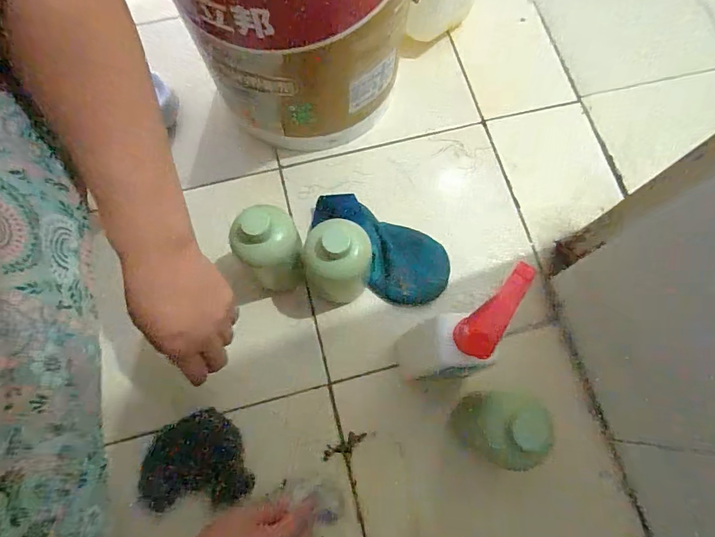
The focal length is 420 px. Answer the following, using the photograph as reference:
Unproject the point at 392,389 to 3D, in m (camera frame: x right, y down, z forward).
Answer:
(0.042, 0.146, 0.502)

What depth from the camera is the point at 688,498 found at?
1.417 ft

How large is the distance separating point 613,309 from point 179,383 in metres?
0.509

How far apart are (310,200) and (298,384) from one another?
0.803ft

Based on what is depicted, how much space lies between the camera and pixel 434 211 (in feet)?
1.882

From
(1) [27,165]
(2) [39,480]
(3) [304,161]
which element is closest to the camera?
(2) [39,480]

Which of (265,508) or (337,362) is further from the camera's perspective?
(337,362)

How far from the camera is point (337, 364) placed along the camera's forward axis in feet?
1.691

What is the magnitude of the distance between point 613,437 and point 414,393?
23.2cm

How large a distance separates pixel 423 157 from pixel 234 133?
0.269 metres

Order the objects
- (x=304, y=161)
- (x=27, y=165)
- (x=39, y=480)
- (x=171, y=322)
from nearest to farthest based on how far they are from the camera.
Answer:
1. (x=39, y=480)
2. (x=27, y=165)
3. (x=171, y=322)
4. (x=304, y=161)

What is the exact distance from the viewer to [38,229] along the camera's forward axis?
0.888 feet

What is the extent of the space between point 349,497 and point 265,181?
0.410 metres

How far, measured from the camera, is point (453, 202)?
57.3 cm

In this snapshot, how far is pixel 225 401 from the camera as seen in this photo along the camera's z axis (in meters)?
0.491

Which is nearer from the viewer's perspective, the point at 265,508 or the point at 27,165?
the point at 27,165

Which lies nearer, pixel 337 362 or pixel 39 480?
pixel 39 480

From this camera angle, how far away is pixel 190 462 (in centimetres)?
45.0

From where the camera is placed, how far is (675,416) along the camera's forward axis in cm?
44.8

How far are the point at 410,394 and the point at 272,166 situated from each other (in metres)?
0.355

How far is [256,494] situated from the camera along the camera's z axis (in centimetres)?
44.1

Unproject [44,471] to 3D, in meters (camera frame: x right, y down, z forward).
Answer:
(-0.168, 0.109, 0.224)

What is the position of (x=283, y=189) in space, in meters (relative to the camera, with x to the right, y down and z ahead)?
(-0.103, -0.110, 0.582)
